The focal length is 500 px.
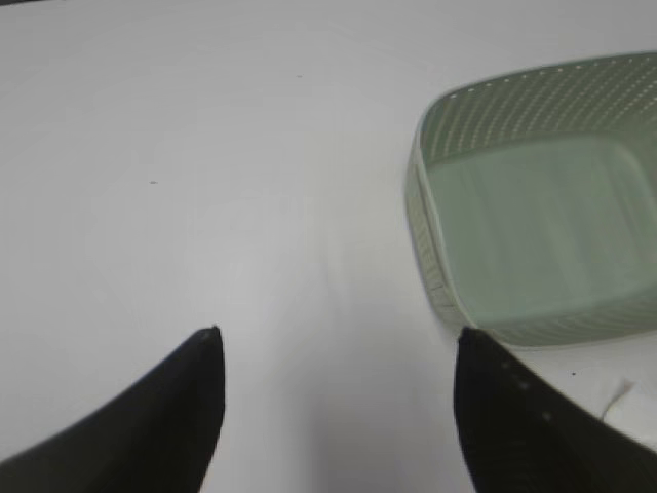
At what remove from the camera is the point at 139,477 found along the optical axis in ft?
0.239

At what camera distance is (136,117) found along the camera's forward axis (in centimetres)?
35.4

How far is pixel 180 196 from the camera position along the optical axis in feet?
1.125

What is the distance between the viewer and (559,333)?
31.9 centimetres

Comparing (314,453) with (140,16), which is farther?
(140,16)

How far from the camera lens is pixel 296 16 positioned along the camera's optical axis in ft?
1.255

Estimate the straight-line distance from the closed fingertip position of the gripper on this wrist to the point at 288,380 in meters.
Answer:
0.211

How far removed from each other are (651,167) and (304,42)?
0.267m

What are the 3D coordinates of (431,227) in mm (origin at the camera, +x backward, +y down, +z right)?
(-289, -1, 59)

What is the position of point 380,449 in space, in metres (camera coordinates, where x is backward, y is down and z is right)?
(-0.314, 0.136, 0.032)

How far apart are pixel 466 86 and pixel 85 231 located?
25.5 cm

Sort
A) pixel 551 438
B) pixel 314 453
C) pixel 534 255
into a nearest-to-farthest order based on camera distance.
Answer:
pixel 551 438 → pixel 314 453 → pixel 534 255

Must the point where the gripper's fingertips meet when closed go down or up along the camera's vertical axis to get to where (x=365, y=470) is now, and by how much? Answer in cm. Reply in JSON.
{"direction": "down", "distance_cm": 11.6}

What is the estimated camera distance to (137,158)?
0.347 metres

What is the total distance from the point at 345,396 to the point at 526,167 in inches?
8.02

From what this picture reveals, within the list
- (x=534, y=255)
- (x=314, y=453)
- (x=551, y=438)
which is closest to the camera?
(x=551, y=438)

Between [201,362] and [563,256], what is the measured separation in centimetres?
31.2

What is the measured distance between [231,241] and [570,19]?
311mm

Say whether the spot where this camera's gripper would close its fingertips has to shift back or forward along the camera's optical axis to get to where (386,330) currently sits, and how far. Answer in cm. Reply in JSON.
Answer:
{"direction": "forward", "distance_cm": 21.0}

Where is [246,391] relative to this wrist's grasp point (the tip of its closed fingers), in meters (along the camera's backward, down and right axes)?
(-0.196, 0.069, -0.053)

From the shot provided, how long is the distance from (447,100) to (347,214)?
0.101m

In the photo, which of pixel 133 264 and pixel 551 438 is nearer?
pixel 551 438

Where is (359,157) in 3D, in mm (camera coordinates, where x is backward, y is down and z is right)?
(-358, -51, 22)

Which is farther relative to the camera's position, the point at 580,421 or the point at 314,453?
the point at 314,453

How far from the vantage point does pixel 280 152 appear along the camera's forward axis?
0.355 meters

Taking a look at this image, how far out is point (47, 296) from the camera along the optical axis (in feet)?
1.057

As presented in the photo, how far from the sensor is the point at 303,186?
1.149ft
